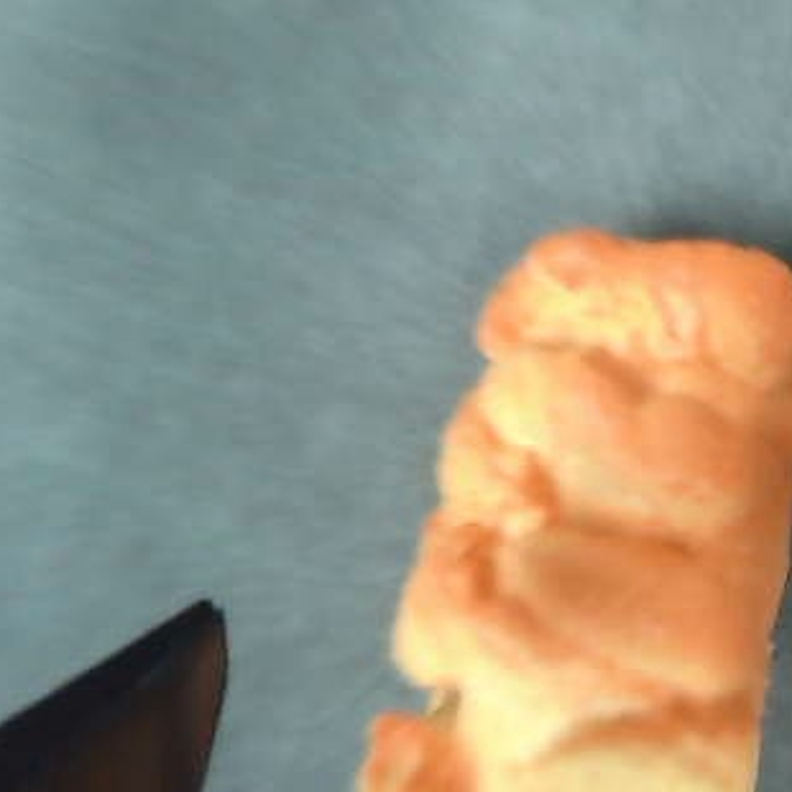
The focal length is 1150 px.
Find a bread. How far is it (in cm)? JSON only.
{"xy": [596, 581], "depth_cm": 15.7}
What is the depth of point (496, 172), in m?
0.23
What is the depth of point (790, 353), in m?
0.17
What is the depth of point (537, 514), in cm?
16.5
